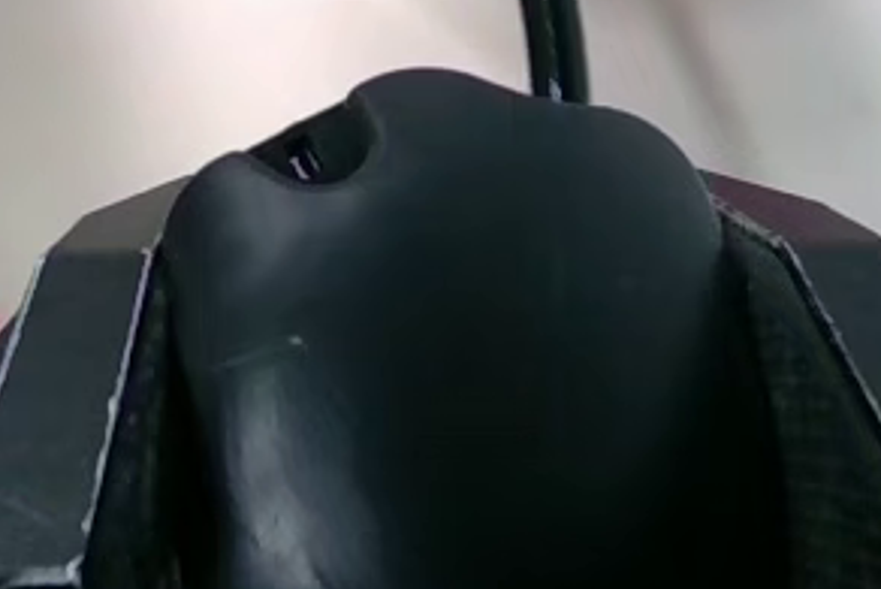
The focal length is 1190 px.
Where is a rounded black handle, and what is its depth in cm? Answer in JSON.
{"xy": [487, 478], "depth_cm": 6.8}
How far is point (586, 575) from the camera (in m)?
0.067
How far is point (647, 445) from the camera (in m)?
0.070
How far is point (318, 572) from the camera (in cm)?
6.7
